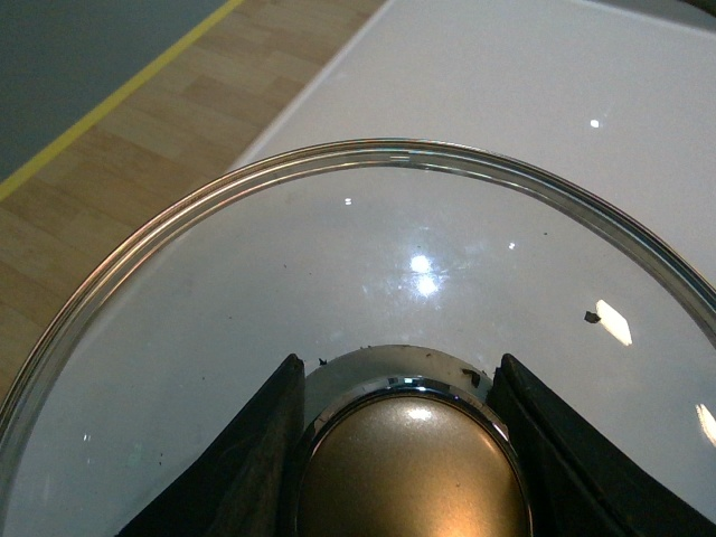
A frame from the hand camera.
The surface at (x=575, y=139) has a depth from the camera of 14.0 in.
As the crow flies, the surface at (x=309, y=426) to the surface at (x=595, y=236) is 5.3 in.
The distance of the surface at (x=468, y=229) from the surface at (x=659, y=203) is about 8.9 in.
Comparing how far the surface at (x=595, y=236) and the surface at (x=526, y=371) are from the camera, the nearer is the surface at (x=526, y=371).
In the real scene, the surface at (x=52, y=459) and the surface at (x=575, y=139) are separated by 15.2 in, point to point.
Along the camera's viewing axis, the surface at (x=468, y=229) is 7.3 in out.
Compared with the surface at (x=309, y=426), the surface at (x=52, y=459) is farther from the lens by 2.3 in.
